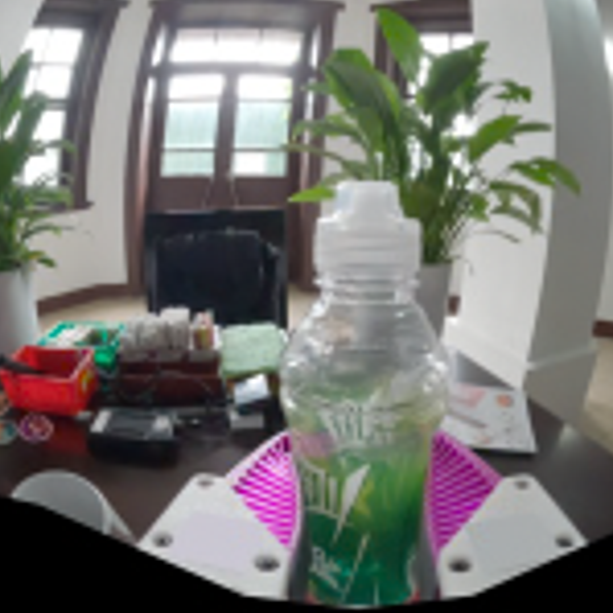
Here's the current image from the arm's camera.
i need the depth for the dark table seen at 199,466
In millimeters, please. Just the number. 318
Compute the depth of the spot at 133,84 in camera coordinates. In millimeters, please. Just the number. 2587
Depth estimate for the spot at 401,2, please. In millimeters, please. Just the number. 2400
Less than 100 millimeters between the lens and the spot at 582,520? nope
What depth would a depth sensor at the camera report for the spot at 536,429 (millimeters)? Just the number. 346
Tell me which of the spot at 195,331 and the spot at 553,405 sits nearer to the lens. spot at 195,331
